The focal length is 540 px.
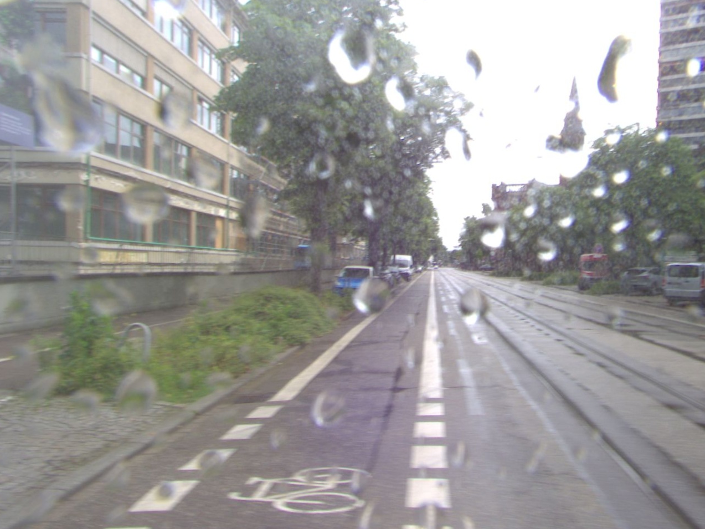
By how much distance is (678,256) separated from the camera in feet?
135

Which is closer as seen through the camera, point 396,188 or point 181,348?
point 181,348

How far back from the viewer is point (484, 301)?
2316cm

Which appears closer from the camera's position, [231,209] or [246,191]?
[231,209]

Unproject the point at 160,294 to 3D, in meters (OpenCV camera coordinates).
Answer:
(-5.12, 0.80, 15.40)

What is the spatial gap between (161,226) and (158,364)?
29.5 meters

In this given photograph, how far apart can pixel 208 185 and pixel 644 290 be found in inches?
1294

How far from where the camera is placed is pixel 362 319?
15.5 meters

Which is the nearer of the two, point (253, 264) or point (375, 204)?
point (253, 264)

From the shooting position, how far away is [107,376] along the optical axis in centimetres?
655

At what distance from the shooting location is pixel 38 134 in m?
11.7

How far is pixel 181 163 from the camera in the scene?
129 feet

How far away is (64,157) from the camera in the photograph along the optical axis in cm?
2721

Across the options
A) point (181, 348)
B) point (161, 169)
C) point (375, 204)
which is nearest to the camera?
point (181, 348)

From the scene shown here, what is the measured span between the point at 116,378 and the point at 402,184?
2359 cm

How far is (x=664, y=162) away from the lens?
32.4m

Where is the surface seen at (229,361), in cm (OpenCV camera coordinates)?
(-171, 131, 787)

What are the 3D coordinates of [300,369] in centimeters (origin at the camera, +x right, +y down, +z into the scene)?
(-75, 151, 822)

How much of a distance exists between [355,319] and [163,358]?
8608 mm

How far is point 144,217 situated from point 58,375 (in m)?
27.9

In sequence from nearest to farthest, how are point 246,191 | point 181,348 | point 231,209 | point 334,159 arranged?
point 181,348
point 334,159
point 231,209
point 246,191

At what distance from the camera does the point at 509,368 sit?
7.70 m

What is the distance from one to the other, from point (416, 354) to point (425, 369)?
122 centimetres
